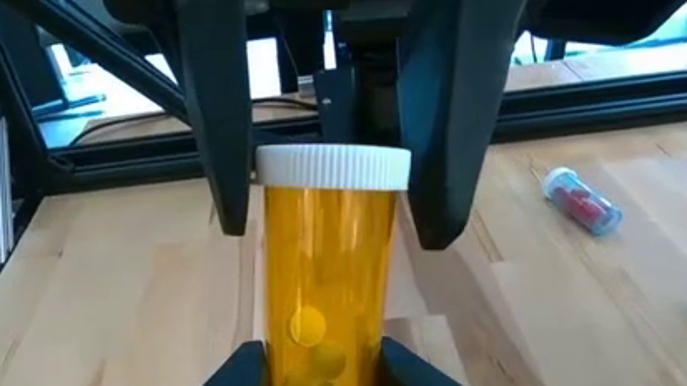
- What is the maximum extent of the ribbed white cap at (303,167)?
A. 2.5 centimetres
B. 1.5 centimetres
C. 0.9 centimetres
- A
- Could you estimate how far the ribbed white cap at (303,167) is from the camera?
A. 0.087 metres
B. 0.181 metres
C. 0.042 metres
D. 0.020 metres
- A
